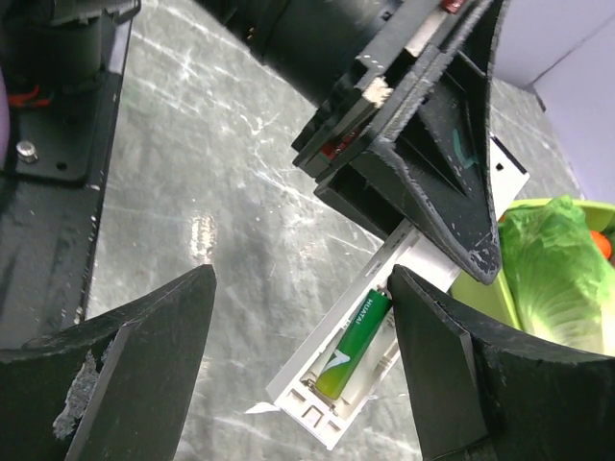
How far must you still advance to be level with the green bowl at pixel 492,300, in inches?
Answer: 3.1
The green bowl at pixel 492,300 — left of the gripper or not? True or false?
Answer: false
